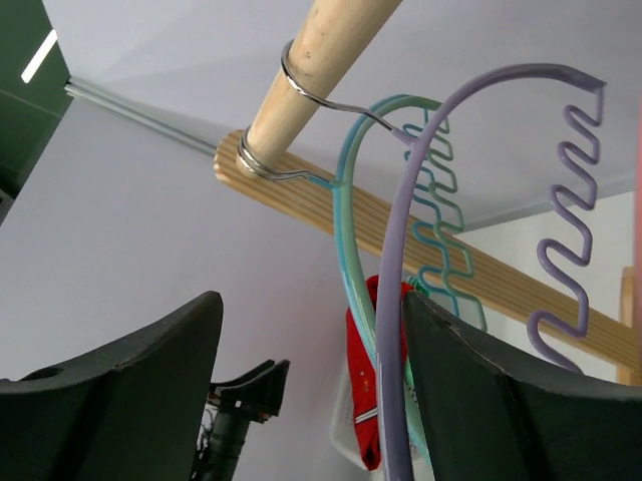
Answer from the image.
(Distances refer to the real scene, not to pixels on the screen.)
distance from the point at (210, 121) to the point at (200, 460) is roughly 64.8 centimetres
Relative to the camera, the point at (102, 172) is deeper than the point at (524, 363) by 76.7 centimetres.
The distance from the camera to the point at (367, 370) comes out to 76.3 centimetres.
